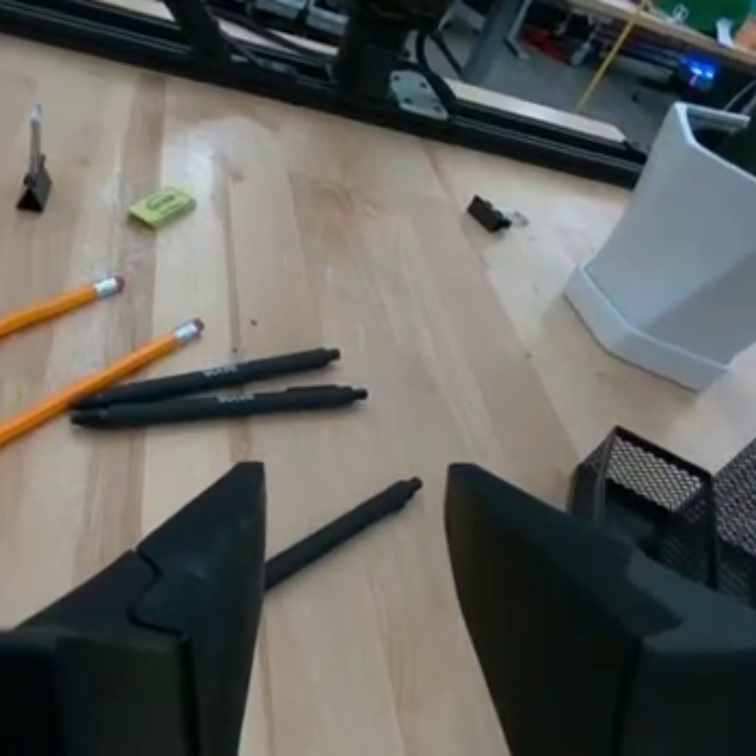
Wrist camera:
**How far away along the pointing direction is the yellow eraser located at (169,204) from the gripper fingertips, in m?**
roughly 0.345 m

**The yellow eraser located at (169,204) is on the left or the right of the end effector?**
left

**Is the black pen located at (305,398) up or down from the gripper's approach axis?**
down

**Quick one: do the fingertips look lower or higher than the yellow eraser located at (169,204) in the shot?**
lower

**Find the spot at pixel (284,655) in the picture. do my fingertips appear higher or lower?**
higher

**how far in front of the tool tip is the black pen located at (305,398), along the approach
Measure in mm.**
roughly 220 mm

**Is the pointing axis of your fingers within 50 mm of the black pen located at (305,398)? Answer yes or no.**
no

